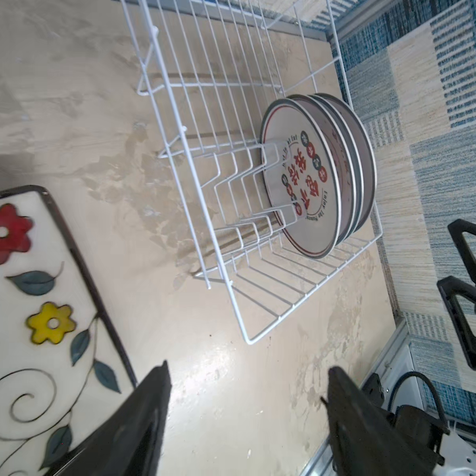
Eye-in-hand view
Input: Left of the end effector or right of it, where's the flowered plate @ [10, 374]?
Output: Left.
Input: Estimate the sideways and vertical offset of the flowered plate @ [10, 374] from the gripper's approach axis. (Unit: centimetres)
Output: 19.1 centimetres left, then 10.3 centimetres down.
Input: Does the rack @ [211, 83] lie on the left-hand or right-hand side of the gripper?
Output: Left.
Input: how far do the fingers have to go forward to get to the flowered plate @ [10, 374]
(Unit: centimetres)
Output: 7.8 centimetres.
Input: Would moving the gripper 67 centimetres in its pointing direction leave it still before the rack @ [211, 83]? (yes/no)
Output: No.
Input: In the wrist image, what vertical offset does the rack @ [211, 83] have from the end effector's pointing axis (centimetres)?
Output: 9.3 centimetres up.
